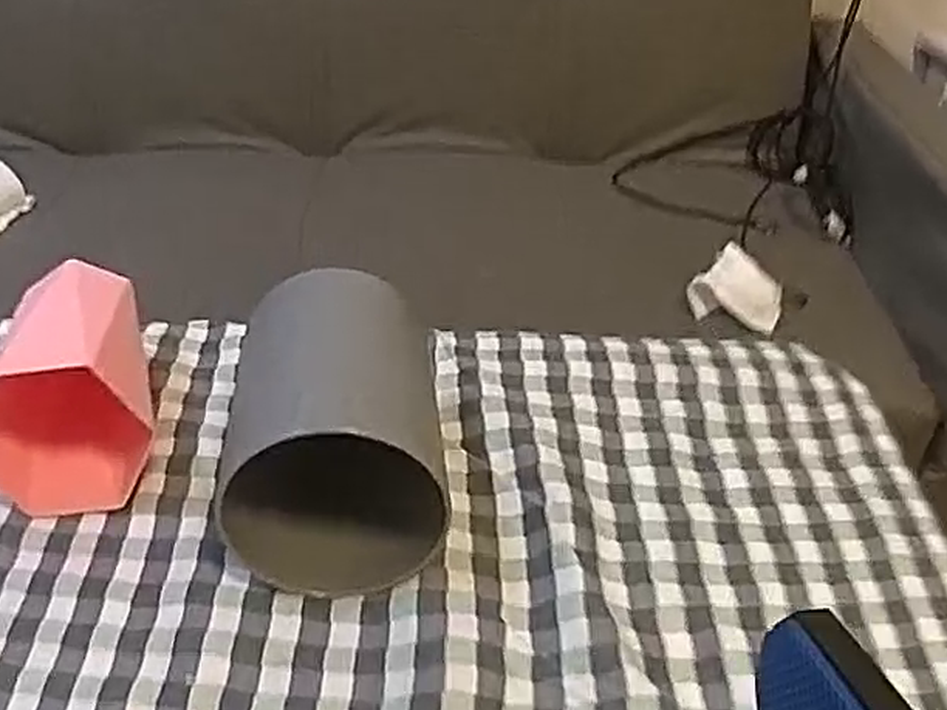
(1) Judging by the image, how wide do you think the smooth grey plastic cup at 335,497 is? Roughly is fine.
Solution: 6 centimetres
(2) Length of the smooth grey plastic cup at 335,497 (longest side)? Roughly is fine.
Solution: 11 centimetres
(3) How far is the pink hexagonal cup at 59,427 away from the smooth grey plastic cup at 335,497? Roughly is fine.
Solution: 10 centimetres
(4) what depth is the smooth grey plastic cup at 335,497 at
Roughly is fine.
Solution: 33 centimetres
